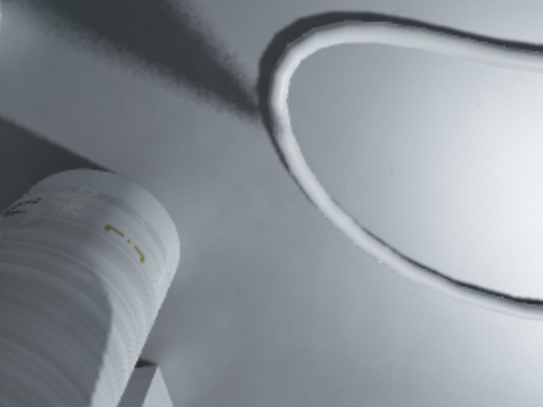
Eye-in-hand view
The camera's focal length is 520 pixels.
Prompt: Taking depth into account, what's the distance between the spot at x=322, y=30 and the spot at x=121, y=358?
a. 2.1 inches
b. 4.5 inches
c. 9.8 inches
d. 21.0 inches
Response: b. 4.5 inches

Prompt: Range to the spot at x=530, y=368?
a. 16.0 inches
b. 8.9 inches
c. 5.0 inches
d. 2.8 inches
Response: b. 8.9 inches

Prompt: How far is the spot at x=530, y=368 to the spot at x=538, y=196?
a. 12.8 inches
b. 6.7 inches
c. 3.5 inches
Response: c. 3.5 inches

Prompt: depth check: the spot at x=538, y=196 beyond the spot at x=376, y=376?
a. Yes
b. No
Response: b. No

